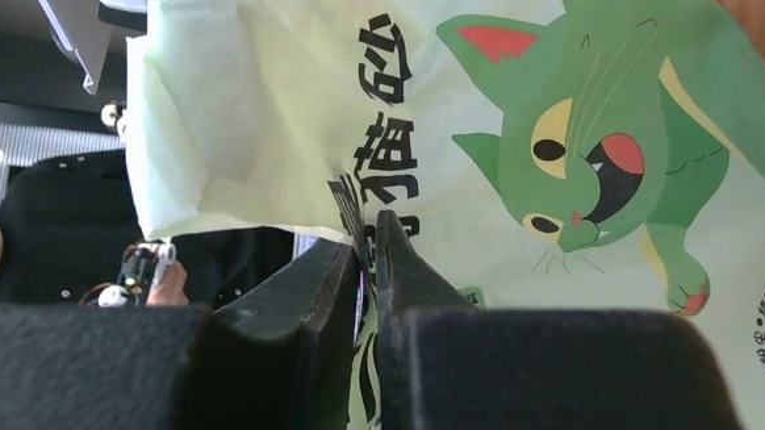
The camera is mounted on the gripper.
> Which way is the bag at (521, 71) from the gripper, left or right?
right
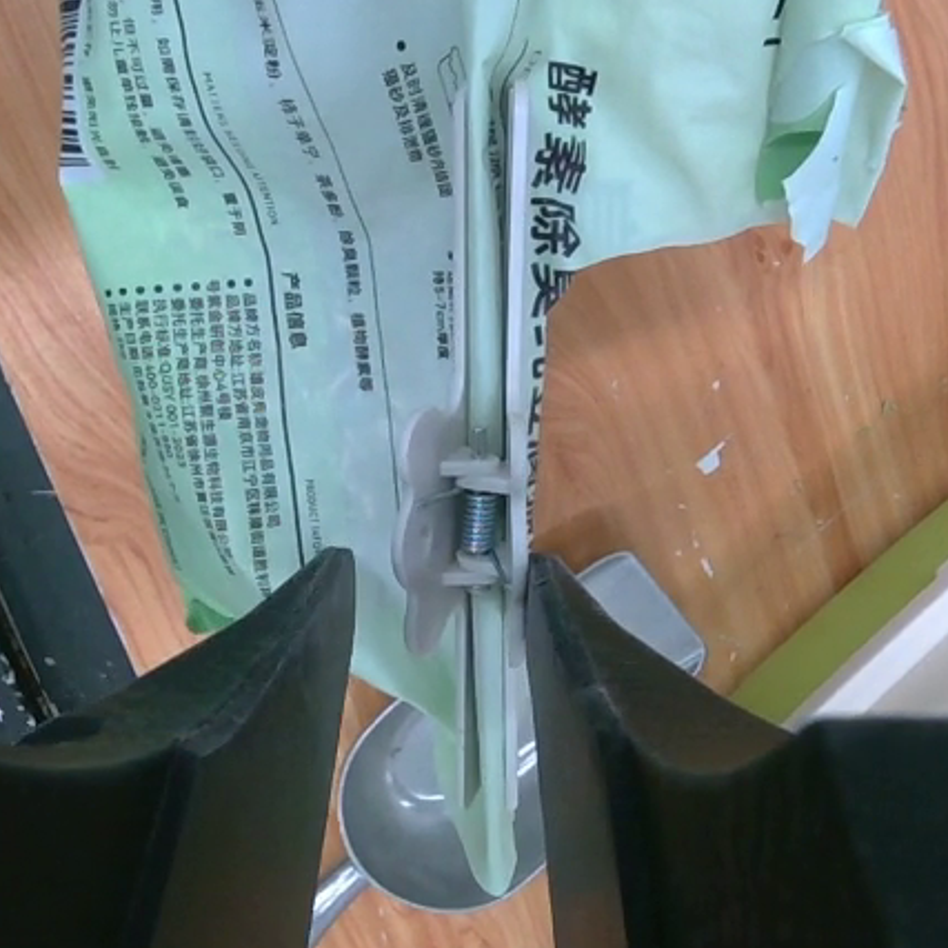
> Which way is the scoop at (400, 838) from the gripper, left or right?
left
